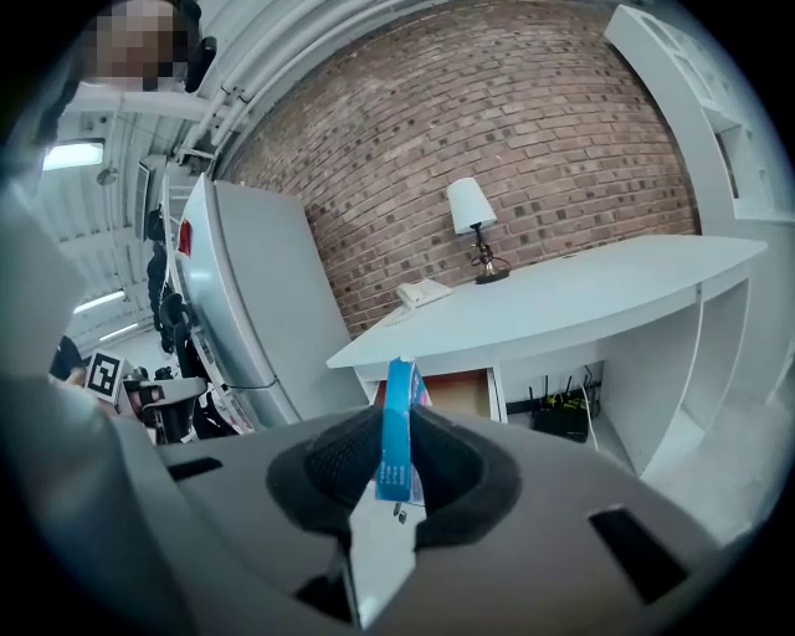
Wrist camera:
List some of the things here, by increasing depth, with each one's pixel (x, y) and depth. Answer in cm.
table lamp: [471, 210]; 56.0 cm
white refrigerator: [252, 281]; 57.9 cm
white telephone: [413, 296]; 64.0 cm

